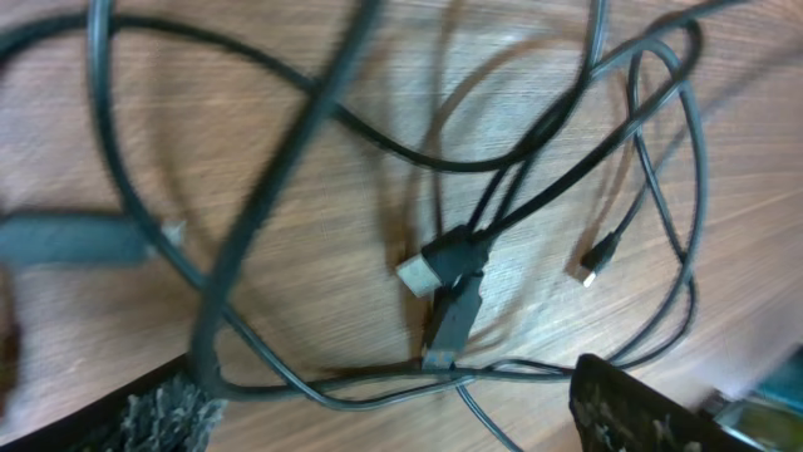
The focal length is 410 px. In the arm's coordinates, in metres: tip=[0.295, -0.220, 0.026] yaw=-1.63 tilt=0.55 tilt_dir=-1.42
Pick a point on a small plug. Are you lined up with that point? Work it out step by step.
Small plug: pixel (590, 266)
Spot straight below the gripper: (332, 295)
Error right in the image: about 0.131 m
Error up in the image: about -0.019 m (as if seen from straight overhead; perspective puts the point's pixel above the landing spot)
Image right, in the arm's axes = (cos(yaw), sin(yaw)) = (cos(-1.63), sin(-1.63)) = (-0.059, -0.998)
Image up, in the arm's axes = (-sin(yaw), cos(yaw)) = (0.998, -0.059)
Move = error right * image right + error up * image up = 0.131 * (-0.059, -0.998) + (-0.019) * (0.998, -0.059) = (-0.027, -0.130) m
Goal = tip + move = (0.295, -0.220) + (-0.027, -0.130) = (0.268, -0.350) m
Distance to move = sqrt((-0.027)^2 + (-0.130)^2) = 0.133 m
Lined up (within 0.02 m)? 0.133 >= 0.02, so no
